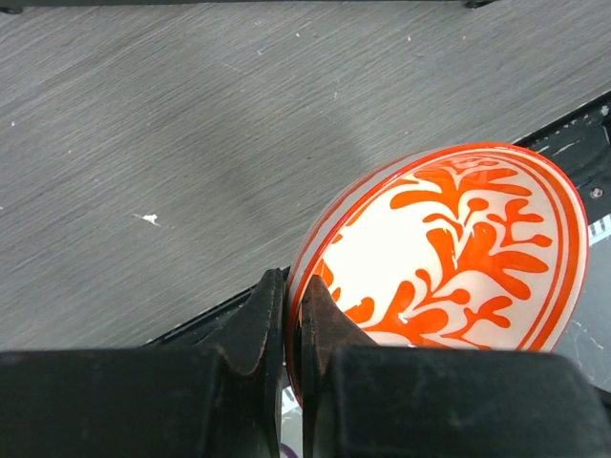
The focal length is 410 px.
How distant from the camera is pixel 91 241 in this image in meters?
0.352

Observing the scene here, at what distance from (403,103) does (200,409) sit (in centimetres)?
36.6

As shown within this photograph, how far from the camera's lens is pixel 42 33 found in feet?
1.012

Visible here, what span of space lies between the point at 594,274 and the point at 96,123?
504 mm

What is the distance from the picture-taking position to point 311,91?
0.350 metres

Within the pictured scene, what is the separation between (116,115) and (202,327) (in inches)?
7.93

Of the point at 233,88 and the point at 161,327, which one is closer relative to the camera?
the point at 233,88

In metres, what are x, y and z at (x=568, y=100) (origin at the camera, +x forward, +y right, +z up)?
(0.387, 0.245, 0.120)

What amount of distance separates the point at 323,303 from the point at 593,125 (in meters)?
0.413

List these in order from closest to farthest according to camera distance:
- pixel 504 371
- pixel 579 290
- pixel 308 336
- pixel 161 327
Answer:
pixel 504 371, pixel 308 336, pixel 579 290, pixel 161 327

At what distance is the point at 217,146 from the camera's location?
0.349 metres

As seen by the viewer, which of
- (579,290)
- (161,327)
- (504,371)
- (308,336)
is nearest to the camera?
(504,371)

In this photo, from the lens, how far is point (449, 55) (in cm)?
36.0

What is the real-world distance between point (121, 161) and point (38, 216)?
85mm

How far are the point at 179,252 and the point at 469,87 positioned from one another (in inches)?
11.73

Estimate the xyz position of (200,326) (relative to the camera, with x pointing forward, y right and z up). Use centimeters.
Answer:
(38.6, -10.0, -9.2)

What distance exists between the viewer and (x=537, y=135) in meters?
0.391

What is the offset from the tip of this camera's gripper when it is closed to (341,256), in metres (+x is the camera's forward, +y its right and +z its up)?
(0.015, 0.020, 0.008)

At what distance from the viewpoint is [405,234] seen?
17.3 cm

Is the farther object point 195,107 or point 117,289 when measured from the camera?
point 117,289

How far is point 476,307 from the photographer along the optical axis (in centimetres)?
17.9

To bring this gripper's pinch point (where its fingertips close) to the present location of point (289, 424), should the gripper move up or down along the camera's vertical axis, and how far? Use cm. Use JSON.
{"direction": "down", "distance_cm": 3.5}

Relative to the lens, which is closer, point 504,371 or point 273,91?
point 504,371

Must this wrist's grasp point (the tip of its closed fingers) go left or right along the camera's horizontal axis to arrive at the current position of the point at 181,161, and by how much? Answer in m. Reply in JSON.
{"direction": "left", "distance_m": 0.099}

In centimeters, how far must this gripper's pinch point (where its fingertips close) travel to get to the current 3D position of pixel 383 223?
4.6

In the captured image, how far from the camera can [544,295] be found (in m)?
0.163

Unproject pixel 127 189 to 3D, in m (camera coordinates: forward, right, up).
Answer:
(0.346, -0.151, 0.034)
